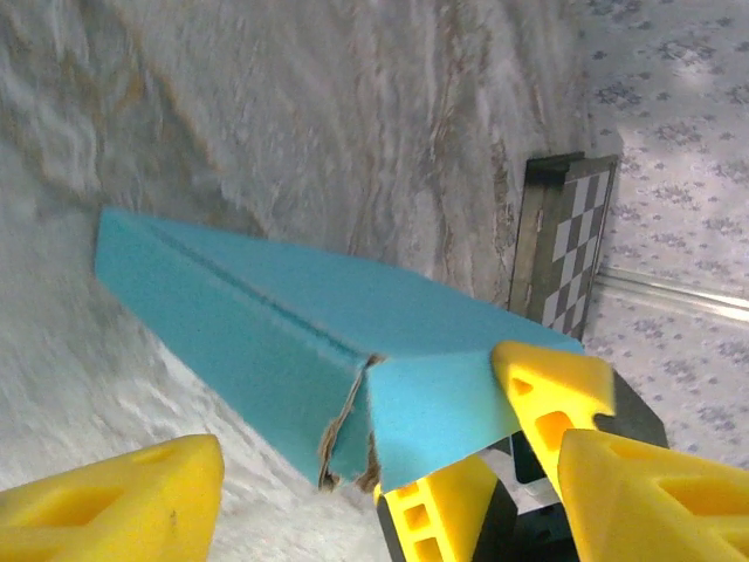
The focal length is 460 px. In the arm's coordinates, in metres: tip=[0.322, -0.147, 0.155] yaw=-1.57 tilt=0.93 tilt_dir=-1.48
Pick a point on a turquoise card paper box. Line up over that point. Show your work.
Turquoise card paper box: pixel (352, 360)
Spot straight below the gripper: (314, 415)
Error right in the picture ≈ 0.006 m
Error up in the picture ≈ 0.014 m
Picture right, in the arm's axes = (cos(yaw), sin(yaw)) = (cos(-1.57), sin(-1.57)) = (0.001, -1.000)
Picture up, in the arm's axes = (-sin(yaw), cos(yaw)) = (1.000, 0.001)
Move = error right × picture right + error up × picture up = 0.006 × (0.001, -1.000) + 0.014 × (1.000, 0.001) = (0.014, -0.006) m
Goal = tip + move = (0.322, -0.147) + (0.014, -0.006) = (0.336, -0.153) m
Length of the move = √(0.014² + (-0.006)²) = 0.015 m
Lined up before moving (within 0.02 m)? 0.015 < 0.02, so yes
